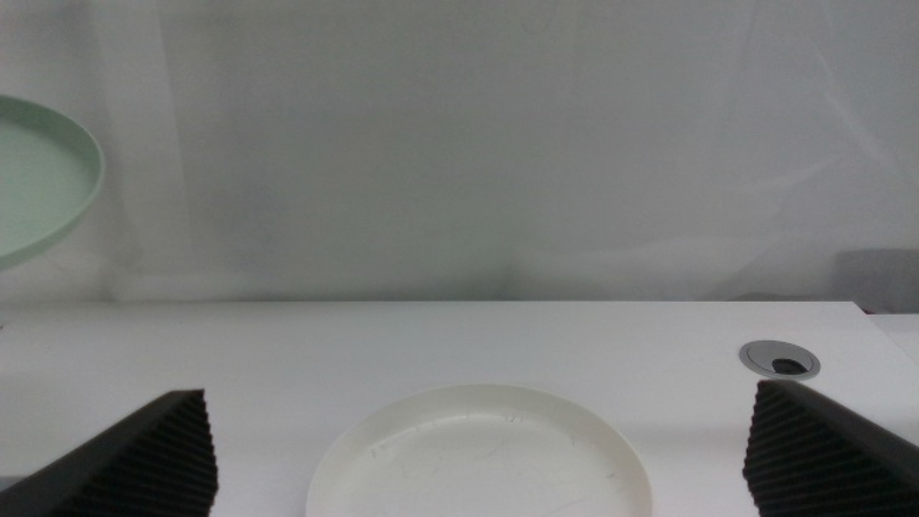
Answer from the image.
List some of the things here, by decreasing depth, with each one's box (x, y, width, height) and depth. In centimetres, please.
1. light green plate: [0, 95, 105, 175], 44.1 cm
2. white plate: [306, 385, 346, 132], 40.0 cm

